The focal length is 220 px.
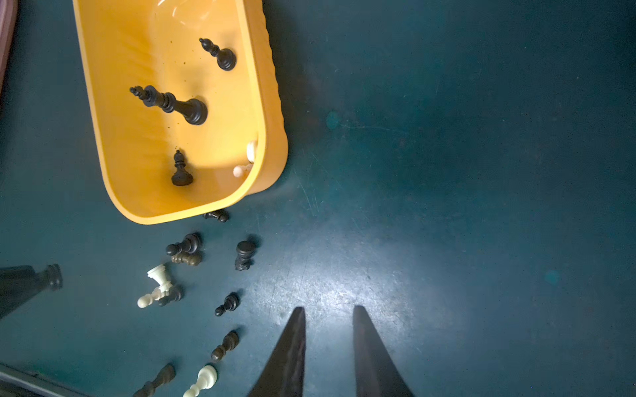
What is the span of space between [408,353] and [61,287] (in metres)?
0.473

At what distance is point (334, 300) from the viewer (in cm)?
21.7

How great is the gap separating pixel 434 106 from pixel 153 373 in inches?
16.89

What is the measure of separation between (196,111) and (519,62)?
294 millimetres

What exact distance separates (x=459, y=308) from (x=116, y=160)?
0.328 meters

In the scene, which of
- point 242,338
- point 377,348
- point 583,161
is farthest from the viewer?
point 242,338

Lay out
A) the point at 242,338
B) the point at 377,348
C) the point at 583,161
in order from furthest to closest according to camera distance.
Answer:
the point at 242,338 > the point at 583,161 > the point at 377,348

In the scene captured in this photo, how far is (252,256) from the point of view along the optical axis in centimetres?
24.0

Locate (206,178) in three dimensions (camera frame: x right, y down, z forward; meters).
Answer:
(-0.127, -0.018, 0.247)

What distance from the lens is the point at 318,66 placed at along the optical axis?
0.711ft

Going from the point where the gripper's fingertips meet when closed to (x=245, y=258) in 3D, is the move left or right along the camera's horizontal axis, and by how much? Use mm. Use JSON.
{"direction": "left", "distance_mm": 79}

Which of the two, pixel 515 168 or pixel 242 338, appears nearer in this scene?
pixel 515 168

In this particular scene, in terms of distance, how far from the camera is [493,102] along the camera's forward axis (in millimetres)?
180

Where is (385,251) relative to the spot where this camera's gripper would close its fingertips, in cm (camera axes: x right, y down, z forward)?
(5.8, -0.3, 10.9)

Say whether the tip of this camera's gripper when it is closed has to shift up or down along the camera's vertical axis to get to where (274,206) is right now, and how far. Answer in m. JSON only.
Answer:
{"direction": "up", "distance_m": 0.040}

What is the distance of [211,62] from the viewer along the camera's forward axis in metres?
0.242

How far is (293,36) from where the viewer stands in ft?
0.729

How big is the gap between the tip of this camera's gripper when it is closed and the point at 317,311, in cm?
13.9

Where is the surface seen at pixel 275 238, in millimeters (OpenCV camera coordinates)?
(-48, 41, 233)

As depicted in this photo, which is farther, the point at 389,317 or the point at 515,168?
the point at 389,317

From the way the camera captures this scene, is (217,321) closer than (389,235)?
No

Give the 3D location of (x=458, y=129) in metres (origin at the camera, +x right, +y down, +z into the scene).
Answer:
(0.115, -0.052, 0.186)

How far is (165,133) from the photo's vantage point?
251mm

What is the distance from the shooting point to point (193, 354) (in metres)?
0.265

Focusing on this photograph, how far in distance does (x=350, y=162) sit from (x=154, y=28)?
0.873 feet

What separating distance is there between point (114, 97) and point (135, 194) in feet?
0.294

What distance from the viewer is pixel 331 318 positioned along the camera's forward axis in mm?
219
